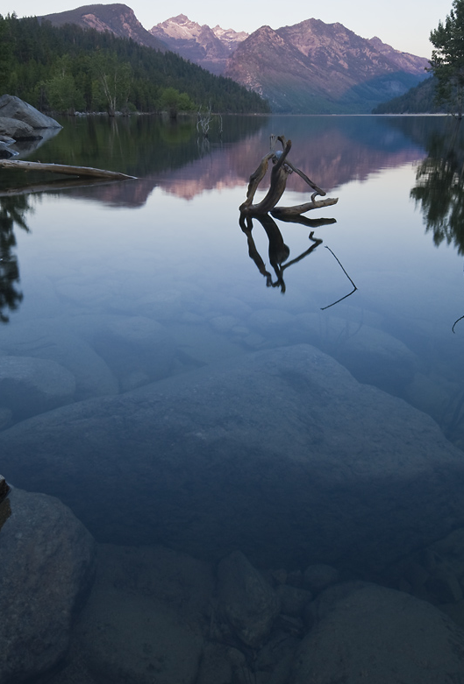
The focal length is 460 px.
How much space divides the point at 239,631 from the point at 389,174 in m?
30.4

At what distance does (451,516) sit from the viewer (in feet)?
14.7

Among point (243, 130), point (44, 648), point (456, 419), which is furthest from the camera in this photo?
point (243, 130)

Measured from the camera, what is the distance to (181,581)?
3.91m

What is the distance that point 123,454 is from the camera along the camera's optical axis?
16.7ft

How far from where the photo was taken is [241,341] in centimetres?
778

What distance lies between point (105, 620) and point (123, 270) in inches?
350

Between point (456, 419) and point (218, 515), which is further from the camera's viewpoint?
point (456, 419)

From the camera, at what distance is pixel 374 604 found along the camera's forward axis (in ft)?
11.7

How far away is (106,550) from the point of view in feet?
13.5

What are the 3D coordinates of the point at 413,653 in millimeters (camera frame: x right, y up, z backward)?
(1246, -2139, -3182)

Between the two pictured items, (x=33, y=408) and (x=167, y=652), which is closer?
(x=167, y=652)

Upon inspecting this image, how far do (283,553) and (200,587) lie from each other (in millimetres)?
787

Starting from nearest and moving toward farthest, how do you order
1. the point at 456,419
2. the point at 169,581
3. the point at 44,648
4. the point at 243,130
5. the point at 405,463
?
1. the point at 44,648
2. the point at 169,581
3. the point at 405,463
4. the point at 456,419
5. the point at 243,130

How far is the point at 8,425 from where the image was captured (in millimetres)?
5537

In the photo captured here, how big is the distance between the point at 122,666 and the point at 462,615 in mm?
2621

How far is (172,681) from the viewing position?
321 centimetres

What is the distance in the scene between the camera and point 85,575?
151 inches

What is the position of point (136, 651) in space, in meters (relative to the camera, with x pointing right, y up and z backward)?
(-0.69, -2.22, -3.36)

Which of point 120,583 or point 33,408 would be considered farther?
point 33,408

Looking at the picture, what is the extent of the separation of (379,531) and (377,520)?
11 centimetres

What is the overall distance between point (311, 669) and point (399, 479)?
2181 millimetres

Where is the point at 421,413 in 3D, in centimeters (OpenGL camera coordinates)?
(239, -90, -580)
